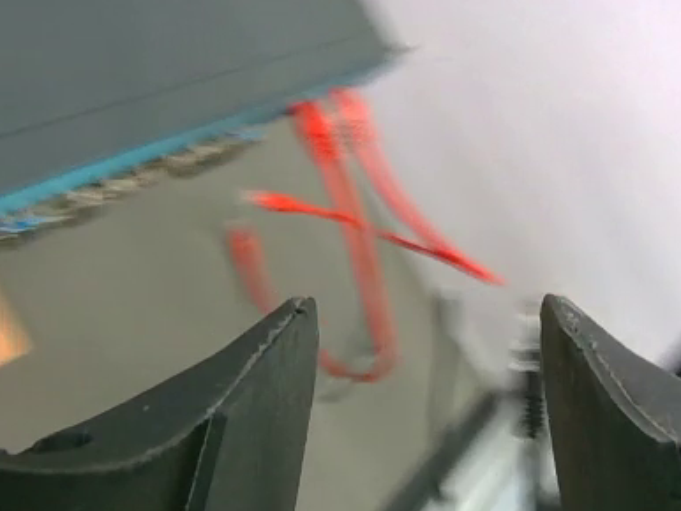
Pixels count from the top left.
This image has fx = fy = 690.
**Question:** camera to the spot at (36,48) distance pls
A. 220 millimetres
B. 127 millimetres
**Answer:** A

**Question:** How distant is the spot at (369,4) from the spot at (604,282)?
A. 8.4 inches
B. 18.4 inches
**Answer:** B

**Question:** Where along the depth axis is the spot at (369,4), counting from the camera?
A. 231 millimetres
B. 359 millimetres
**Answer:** B

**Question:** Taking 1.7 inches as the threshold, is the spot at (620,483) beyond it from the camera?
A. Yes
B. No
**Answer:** A

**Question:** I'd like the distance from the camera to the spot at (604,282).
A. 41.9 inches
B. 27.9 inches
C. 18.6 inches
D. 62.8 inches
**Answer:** B

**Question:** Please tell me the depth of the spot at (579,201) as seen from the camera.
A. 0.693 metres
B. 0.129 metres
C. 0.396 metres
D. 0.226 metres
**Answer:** A

